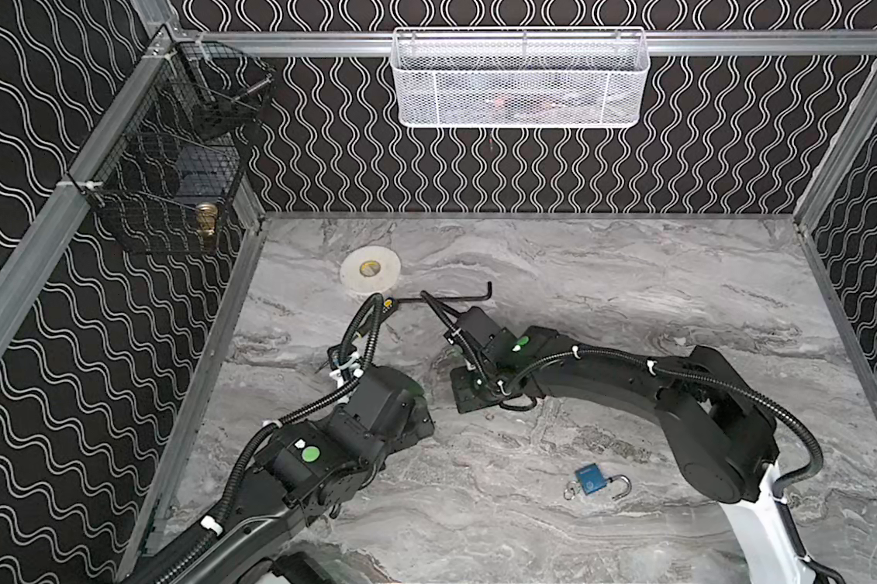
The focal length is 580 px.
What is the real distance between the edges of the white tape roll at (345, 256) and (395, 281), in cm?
11.8
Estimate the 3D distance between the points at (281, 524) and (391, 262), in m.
0.69
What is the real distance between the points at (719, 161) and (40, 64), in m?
1.10
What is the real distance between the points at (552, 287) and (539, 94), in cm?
35.5
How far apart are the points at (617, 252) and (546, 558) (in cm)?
59.6
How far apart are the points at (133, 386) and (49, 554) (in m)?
0.24
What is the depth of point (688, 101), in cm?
105.2
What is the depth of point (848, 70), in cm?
99.8
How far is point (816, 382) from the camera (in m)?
0.98
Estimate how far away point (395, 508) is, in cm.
85.4
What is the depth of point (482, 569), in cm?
80.4
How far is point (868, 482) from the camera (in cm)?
87.2
